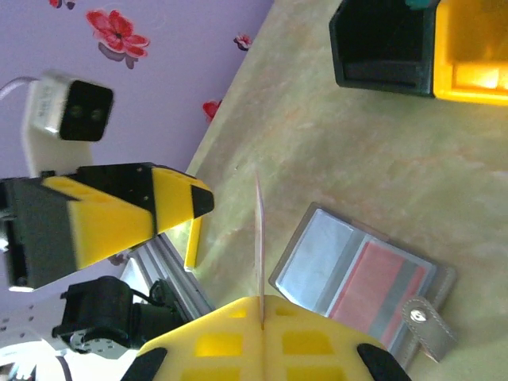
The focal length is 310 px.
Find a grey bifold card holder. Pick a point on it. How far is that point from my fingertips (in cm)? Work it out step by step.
Where the fingertips would meet: pixel (262, 312), depth ≈ 9.3 cm
Grey bifold card holder: pixel (339, 269), depth ≈ 28.1 cm
Forward = object depth - fingertip depth = 28.1 - 9.3 = 18.8 cm
Right of the fingertips ≈ 7.4 cm
Down from the fingertips ≈ 3.5 cm
Distance = √(forward² + right² + down²) = √(18.8² + 7.4² + 3.5²) = 20.5 cm
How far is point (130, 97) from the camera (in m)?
0.64
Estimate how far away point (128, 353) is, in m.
0.44
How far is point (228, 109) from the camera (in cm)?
61.5
